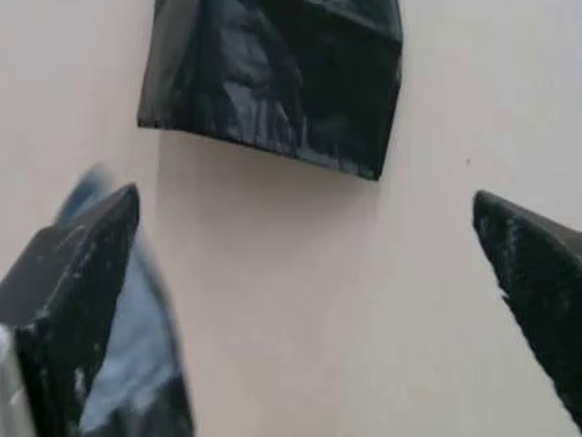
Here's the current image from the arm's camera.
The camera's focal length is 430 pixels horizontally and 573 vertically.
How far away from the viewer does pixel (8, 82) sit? 52.5 cm.
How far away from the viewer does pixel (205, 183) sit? 50.3 cm.
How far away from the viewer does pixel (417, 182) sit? 46.5 cm.
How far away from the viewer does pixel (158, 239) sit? 52.3 cm.
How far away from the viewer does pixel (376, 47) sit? 42.9 cm.
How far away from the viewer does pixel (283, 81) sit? 41.1 cm.
